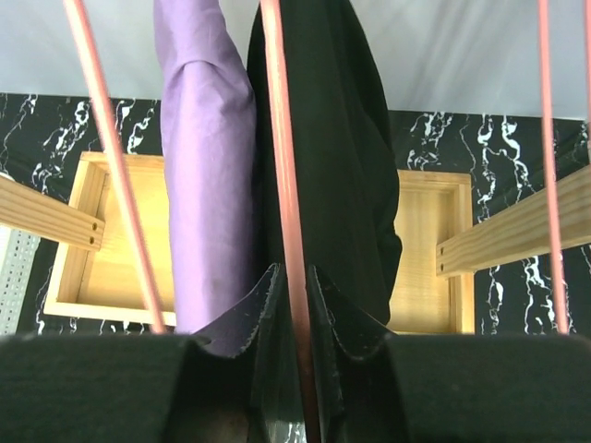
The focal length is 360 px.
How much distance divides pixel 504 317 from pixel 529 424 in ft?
1.840

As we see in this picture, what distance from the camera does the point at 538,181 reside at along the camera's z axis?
0.553 m

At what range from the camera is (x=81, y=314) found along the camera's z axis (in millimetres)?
481

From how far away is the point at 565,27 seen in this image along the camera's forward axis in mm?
403

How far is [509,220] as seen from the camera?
1.089ft

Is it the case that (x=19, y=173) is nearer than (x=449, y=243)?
No

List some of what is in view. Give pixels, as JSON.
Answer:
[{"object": "pink hanger", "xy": [281, 139]}]

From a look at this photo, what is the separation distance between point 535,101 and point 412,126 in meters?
0.182

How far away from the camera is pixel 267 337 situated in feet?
0.266

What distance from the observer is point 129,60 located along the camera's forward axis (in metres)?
0.516

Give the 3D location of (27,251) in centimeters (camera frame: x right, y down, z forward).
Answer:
(-39.8, 3.8, 52.3)

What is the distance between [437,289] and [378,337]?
0.478 metres

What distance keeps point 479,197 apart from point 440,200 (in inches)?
2.54

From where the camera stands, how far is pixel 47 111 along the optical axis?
0.618m

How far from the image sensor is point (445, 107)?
574mm

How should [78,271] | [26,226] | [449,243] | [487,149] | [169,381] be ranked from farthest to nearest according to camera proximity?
[487,149] > [78,271] > [449,243] > [26,226] > [169,381]

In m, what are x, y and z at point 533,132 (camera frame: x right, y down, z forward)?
(0.375, -0.149, 0.573)

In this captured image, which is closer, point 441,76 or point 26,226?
point 26,226
